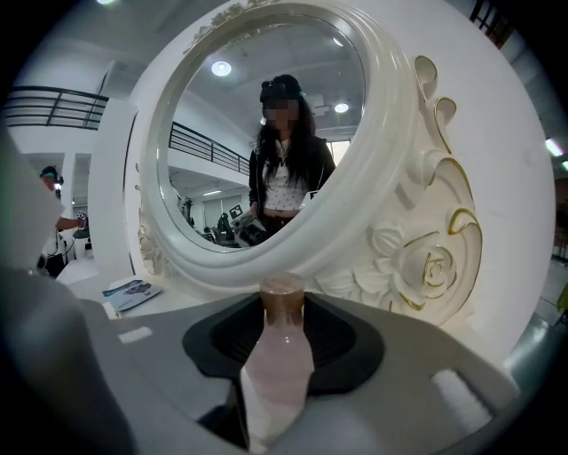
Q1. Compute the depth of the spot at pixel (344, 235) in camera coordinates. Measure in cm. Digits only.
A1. 9.6

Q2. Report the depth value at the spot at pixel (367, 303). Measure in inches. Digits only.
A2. 4.1

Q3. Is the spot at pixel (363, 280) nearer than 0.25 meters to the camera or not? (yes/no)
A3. yes

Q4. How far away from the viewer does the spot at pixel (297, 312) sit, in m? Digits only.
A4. 0.096

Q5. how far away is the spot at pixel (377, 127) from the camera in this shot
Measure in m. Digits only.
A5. 0.077

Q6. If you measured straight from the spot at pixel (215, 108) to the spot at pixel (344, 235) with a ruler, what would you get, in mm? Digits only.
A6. 5241

